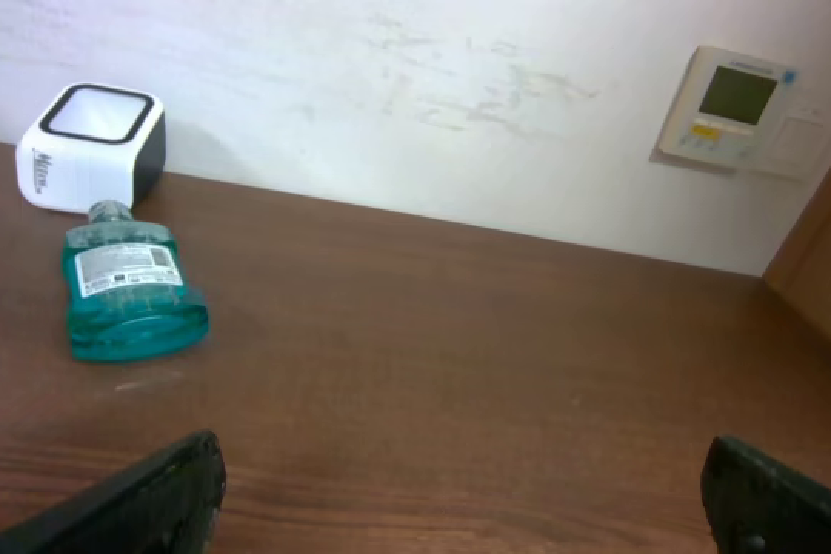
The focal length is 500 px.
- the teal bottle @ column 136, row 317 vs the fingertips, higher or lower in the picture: higher
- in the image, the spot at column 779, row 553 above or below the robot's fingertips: below
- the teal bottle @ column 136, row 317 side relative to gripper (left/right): left
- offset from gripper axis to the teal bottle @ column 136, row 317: left: 20 cm, then down: 8 cm
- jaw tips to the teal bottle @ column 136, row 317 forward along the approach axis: 20 cm
